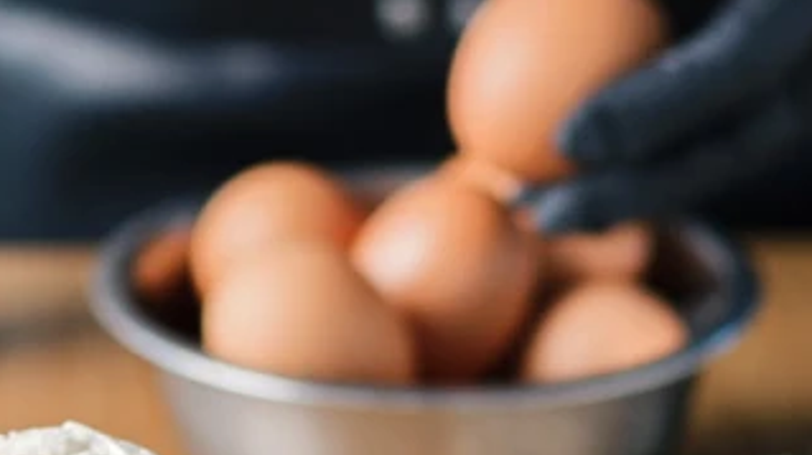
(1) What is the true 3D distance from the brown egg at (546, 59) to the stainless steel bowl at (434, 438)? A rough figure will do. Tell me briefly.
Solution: It comes to 0.10 m.
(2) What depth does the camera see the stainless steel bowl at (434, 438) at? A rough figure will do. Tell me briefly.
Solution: It's 0.93 m away.
